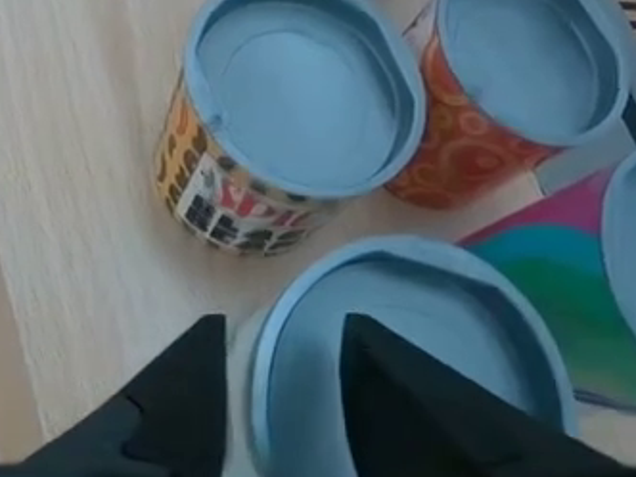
1. Can you measure the point at 598,27 to the point at 368,77? Measure in centimetres. Digits only.
7.6
2. How much more distant than the point at 368,267 is the point at 596,188? Measure in centimetres. Digits only.
3.1
3. Could you estimate how far the point at 598,27 is from the camera? Measure in centimetres. Digits only.
19.7
4. Compute the depth of the point at 368,77 in camera coordinates. Measure in centimetres. Digits only.
17.1
5. Is the point at 527,123 more than 10 cm from where the picture was taken? True or false?
true
